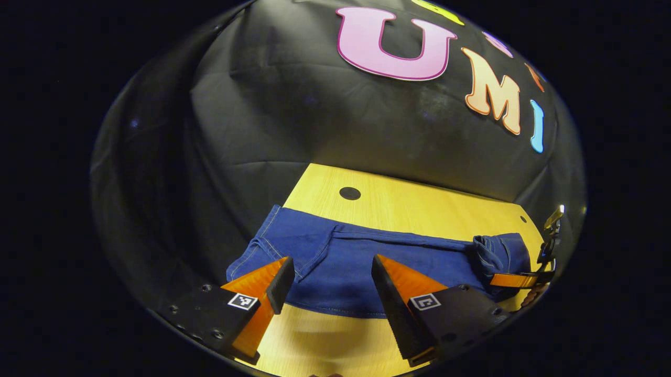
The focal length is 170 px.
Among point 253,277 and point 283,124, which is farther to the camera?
point 283,124

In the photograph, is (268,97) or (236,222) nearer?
(268,97)

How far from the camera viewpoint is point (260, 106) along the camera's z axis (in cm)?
37.4

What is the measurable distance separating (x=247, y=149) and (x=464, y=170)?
2.221 ft

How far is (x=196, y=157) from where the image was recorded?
413 millimetres

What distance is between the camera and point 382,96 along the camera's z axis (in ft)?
1.070

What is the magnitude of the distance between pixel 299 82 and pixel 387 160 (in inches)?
13.19

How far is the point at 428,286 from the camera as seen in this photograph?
81 mm

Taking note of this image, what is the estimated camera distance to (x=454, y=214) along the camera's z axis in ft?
1.201

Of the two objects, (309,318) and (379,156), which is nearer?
(309,318)

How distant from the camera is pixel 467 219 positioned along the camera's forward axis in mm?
354

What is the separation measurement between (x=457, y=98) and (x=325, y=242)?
486 millimetres

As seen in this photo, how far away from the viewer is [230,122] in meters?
0.394

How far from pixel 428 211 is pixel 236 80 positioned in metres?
0.677

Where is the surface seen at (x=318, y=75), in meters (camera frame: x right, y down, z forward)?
(-0.041, -0.320, 0.312)

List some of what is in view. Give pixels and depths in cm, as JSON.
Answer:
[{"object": "dark blue denim jeans", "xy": [341, 262], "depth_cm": 23.5}, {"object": "yellow wood-grain table", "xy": [419, 204], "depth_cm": 39.3}]

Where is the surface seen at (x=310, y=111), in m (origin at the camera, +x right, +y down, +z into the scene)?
(-0.064, -0.233, 0.377)

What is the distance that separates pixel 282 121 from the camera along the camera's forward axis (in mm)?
401
